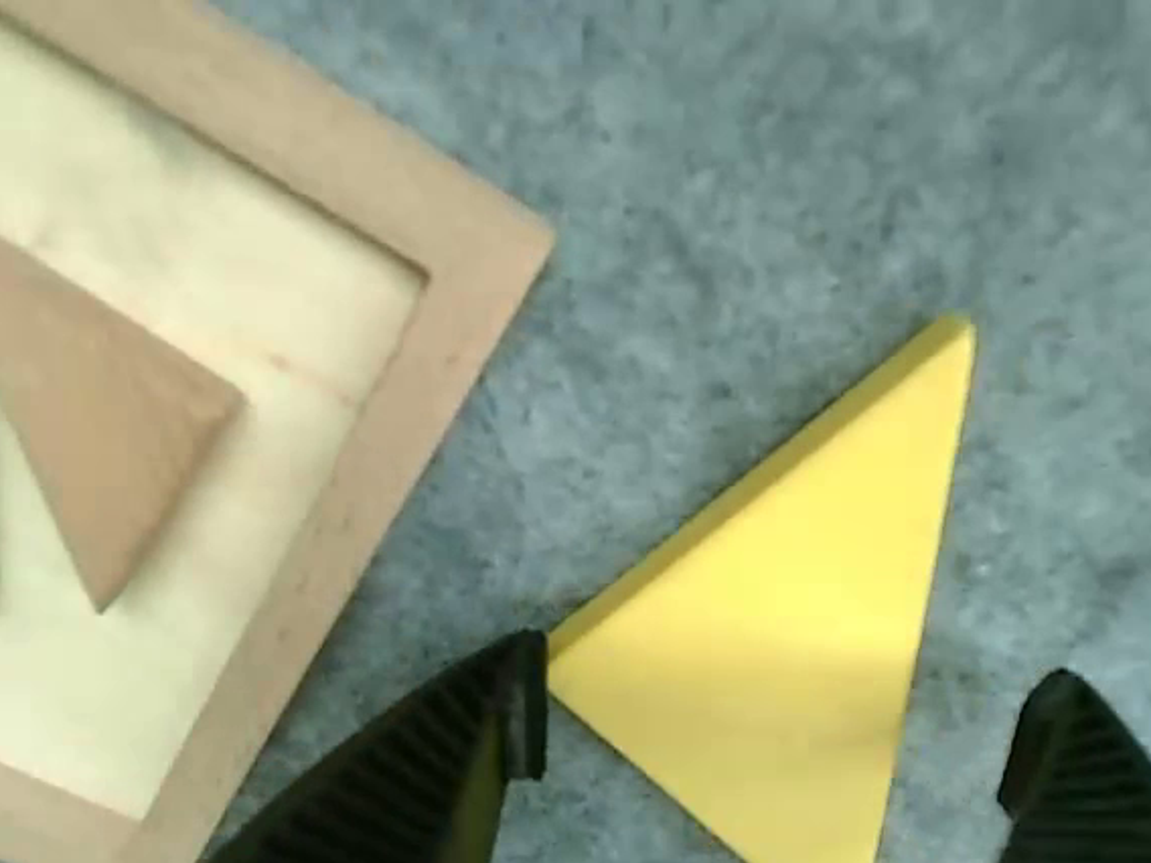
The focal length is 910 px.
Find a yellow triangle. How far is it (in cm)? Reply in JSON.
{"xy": [746, 663], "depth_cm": 11.1}
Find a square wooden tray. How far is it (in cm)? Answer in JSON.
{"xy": [456, 248], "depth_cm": 9.7}
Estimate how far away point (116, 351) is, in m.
0.10
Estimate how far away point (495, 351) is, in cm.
11.1
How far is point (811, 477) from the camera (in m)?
0.10
